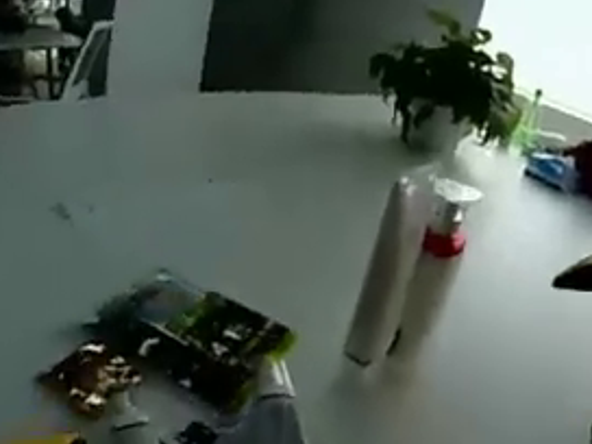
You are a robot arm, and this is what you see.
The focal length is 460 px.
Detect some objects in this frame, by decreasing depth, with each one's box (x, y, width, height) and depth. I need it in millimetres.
- grey chair: [59, 20, 54, 80], 1628 mm
- green bottle: [514, 89, 28, 66], 1568 mm
- green potted plant: [370, 9, 150, 141], 1035 mm
- gold foil packet: [39, 342, 102, 76], 302 mm
- white cylindrical bottle: [344, 172, 87, 194], 299 mm

